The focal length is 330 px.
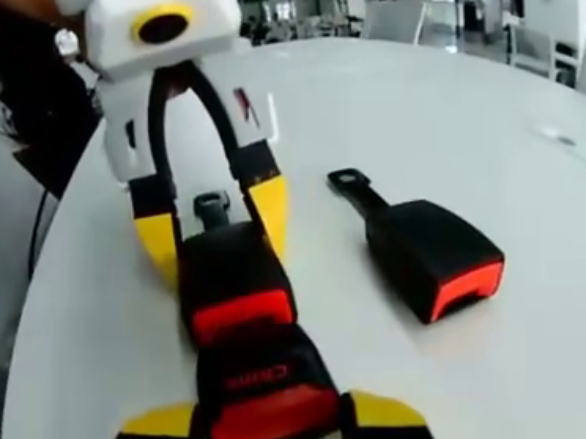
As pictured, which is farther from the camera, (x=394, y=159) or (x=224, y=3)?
(x=394, y=159)

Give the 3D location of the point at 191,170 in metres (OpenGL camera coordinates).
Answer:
(-0.099, 0.050, -0.317)

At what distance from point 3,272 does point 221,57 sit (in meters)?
0.239

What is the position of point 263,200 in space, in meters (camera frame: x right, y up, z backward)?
(-0.016, 0.010, -0.179)

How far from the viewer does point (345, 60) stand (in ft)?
2.639

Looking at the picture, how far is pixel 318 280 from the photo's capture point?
0.178 m

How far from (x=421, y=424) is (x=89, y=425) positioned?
13.9cm

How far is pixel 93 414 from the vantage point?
4.47 inches

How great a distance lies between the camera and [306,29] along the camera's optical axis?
489.9 centimetres

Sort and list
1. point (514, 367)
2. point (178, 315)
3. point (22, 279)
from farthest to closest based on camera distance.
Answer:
point (22, 279)
point (178, 315)
point (514, 367)

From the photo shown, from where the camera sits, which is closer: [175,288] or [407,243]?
[407,243]

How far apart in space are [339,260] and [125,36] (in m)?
0.162

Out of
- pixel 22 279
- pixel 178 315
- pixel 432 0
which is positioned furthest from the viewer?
pixel 432 0

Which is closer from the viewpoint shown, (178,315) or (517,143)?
(178,315)

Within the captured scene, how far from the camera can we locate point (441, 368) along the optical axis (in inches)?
4.95

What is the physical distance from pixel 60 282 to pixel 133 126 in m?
0.130

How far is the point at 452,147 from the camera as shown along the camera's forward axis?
0.317 metres

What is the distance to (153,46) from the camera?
128 mm

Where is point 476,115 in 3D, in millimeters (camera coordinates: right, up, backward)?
(258, 150, -401)

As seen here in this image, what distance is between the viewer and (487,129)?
1.176ft

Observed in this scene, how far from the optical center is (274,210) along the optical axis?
0.596 feet

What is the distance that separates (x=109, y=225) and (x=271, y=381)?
215mm

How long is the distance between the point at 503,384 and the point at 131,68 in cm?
22.9
